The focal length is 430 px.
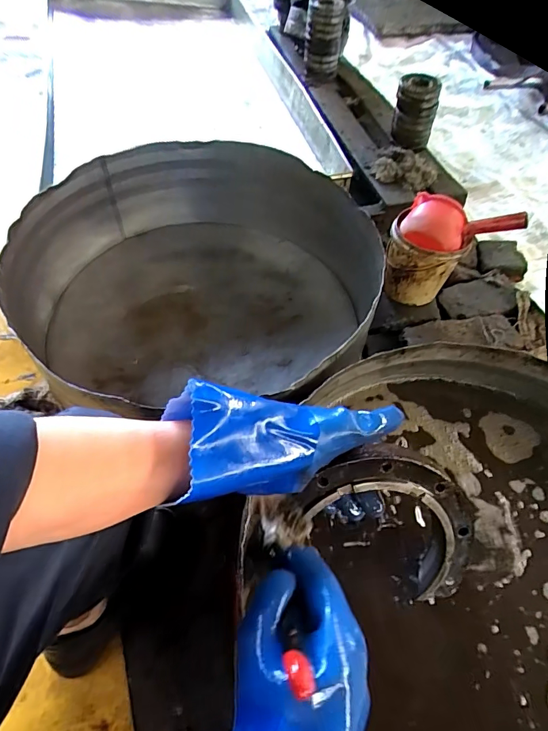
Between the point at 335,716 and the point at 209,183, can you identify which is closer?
the point at 335,716

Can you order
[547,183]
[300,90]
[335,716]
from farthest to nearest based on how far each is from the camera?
[547,183] → [300,90] → [335,716]

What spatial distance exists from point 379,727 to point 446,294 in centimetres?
92.9

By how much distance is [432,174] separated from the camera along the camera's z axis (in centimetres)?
120.0

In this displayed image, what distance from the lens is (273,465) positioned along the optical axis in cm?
35.3

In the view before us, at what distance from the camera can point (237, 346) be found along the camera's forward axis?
795 mm

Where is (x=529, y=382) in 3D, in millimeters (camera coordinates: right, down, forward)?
(352, 23, 595)

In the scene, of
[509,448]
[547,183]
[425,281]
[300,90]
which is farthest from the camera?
[547,183]

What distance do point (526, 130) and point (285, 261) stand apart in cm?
129.9

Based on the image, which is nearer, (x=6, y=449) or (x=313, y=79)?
(x=6, y=449)

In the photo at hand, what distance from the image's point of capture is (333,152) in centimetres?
112.6

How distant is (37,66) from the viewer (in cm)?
151.8

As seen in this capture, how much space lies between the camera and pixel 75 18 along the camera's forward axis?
1.47 meters

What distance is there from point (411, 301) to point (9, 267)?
0.84 metres

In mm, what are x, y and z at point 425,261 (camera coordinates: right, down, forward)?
(326, -226, 931)

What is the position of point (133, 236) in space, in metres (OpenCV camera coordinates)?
(-0.308, -0.283, 0.944)

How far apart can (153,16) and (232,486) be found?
191.9 cm

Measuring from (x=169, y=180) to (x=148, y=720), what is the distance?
93.5cm

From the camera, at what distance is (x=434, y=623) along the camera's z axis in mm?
457

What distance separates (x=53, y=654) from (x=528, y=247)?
145.2cm

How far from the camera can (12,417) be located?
29.6cm

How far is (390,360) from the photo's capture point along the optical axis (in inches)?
23.02

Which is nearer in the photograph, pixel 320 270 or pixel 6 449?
pixel 6 449
